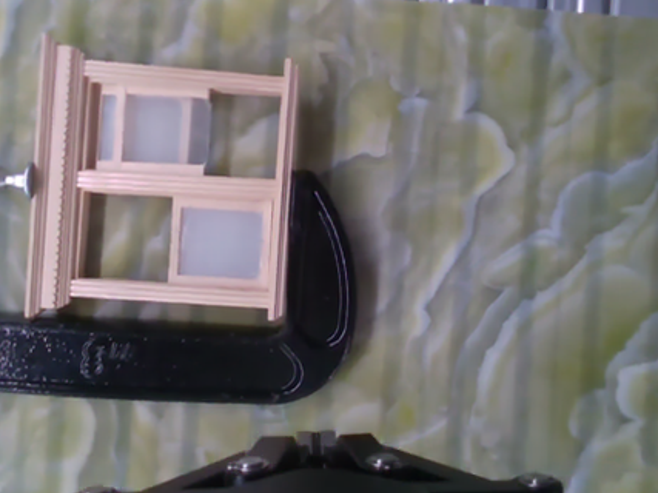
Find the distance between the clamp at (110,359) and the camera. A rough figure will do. About 16 inches from the camera.
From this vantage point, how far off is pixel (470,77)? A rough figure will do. That's 17 inches.
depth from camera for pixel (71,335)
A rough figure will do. I'd estimate 16 inches.
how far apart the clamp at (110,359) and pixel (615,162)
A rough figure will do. Roughly 13 inches in a straight line.
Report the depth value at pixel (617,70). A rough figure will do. The camera is 17 inches from pixel (617,70).
